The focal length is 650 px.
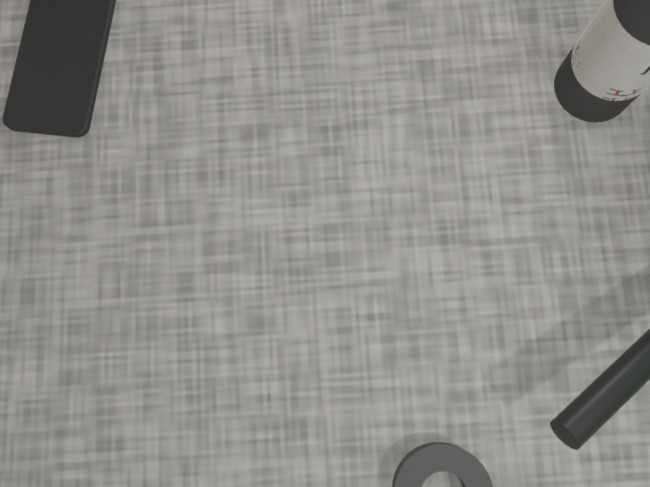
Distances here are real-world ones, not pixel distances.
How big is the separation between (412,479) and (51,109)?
15.22 inches

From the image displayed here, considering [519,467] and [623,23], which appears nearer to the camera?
[623,23]

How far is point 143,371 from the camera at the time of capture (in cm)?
47.6

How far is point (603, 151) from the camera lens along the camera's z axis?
19.74 inches

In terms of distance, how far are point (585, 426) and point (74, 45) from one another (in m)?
0.465

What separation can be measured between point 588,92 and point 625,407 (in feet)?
0.742

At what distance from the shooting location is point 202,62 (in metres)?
0.526

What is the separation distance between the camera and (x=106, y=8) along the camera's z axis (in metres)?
0.530

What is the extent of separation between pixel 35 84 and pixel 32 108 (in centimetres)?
2.1

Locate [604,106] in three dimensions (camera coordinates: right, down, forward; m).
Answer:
(0.205, -0.100, 0.478)

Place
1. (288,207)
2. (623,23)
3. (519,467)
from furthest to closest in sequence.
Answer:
1. (288,207)
2. (519,467)
3. (623,23)

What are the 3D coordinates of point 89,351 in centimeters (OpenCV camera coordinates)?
(-17.3, 8.0, 48.0)

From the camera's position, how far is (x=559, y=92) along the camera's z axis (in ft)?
1.656

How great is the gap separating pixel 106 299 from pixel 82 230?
2.26 inches

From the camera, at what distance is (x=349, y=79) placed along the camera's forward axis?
520mm

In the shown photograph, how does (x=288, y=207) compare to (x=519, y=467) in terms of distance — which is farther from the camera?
(x=288, y=207)

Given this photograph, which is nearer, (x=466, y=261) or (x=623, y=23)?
(x=623, y=23)

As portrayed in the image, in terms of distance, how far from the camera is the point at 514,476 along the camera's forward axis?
0.454 metres

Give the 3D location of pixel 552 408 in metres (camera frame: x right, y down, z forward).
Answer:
(0.162, 0.117, 0.463)

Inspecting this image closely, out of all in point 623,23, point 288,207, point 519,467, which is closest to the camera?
point 623,23

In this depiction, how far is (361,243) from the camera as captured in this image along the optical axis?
1.613 ft

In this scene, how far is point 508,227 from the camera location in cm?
49.1

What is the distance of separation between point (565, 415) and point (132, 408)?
0.967ft
